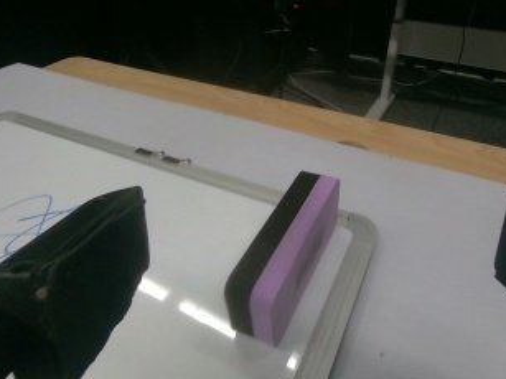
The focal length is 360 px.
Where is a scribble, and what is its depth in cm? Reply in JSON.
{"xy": [14, 224], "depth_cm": 28.4}
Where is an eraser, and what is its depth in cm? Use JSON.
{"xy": [271, 274], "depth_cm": 18.5}
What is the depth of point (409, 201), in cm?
31.3
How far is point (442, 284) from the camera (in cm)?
24.9
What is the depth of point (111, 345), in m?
0.209
